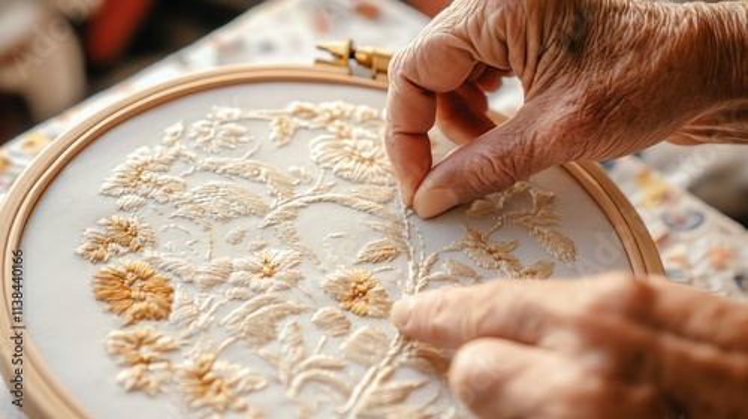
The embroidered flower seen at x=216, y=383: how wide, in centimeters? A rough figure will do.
3 centimeters or so.
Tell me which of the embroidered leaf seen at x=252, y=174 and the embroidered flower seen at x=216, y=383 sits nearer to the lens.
The embroidered flower is closest.
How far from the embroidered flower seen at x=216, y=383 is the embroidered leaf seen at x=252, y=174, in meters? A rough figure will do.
Around 0.10 meters, point to point.
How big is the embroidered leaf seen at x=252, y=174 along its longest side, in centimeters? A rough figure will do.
About 4 centimeters.
